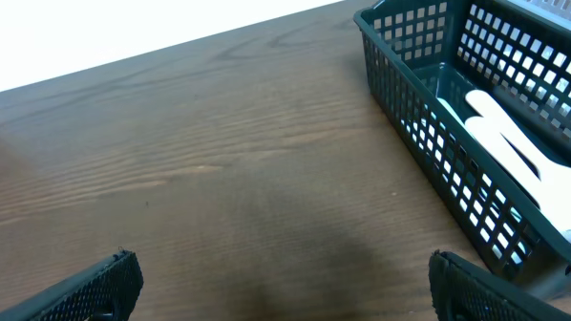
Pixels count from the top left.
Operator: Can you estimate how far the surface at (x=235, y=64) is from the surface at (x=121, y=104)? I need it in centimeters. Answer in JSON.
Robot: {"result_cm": 17.7}
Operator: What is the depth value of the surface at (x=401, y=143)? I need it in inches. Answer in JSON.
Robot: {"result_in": 11.8}
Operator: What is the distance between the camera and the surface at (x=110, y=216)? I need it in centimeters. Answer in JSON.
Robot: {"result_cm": 30.3}
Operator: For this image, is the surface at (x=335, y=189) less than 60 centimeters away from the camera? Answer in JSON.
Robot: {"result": true}
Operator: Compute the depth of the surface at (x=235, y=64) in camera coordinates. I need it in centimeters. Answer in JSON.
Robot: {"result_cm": 46.9}
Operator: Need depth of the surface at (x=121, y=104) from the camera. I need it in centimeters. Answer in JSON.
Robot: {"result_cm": 44.9}
